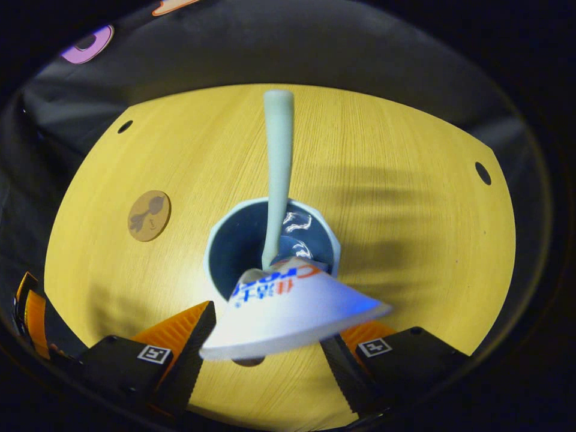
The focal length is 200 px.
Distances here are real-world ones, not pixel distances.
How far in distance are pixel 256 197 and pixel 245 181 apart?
32 mm

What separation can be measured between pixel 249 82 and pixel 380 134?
314mm

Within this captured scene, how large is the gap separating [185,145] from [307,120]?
22.1 centimetres

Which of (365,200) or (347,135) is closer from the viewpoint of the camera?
(365,200)

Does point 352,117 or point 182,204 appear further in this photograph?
point 352,117

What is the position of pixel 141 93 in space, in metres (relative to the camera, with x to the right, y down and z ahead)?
(-0.398, -0.412, 0.314)

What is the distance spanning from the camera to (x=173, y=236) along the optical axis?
9.09 inches

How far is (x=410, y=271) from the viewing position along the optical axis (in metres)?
0.20

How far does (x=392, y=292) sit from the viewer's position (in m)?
0.20

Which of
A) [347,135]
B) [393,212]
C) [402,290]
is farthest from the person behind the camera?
[347,135]

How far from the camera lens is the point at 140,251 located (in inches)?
8.76

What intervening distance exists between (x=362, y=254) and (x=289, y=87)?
39.3 centimetres

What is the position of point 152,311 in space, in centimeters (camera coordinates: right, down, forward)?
(-18.7, 15.5, 19.0)

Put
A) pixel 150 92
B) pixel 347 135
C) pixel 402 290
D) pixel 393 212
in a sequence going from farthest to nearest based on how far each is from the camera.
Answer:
pixel 150 92, pixel 347 135, pixel 393 212, pixel 402 290

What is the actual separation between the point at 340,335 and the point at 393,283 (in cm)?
15.4

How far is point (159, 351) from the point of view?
0.05m

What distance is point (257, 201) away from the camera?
128 mm

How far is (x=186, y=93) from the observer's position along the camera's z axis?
1.156 ft

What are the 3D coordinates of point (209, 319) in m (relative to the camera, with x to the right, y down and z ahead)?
(-0.054, 0.084, 0.110)

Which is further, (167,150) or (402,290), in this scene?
(167,150)

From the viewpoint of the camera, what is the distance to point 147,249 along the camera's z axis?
22.3cm

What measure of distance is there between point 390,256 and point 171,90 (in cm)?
63.4

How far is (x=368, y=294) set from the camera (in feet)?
0.65
